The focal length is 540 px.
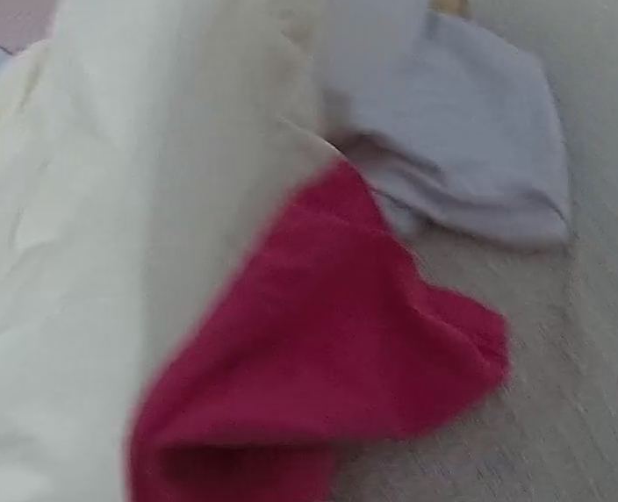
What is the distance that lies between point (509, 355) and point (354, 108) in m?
0.121

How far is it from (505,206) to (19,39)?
1.614ft

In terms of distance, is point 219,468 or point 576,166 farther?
point 576,166

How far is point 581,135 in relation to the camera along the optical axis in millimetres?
216

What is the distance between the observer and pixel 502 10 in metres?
0.262

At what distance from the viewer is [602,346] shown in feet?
0.581

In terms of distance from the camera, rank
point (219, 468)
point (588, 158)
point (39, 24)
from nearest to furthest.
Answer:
point (219, 468) < point (588, 158) < point (39, 24)

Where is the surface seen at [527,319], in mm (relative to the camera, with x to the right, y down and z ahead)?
(83, 21, 191)

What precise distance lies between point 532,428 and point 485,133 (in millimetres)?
120

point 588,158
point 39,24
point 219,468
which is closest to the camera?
point 219,468

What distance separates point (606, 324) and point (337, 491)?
0.389 ft

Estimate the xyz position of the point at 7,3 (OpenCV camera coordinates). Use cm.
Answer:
(-28.0, -27.3, 45.5)

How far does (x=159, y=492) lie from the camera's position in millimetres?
127

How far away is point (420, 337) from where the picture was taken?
0.175 meters

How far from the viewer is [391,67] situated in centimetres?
24.6

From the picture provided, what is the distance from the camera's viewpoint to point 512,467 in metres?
0.168

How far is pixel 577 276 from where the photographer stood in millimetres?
193

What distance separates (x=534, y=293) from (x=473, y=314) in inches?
1.15

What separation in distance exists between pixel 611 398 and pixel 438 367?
6.8 cm

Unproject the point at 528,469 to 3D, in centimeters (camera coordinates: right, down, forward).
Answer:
(8.0, 6.8, 16.6)

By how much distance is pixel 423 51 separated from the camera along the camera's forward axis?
24.8 cm
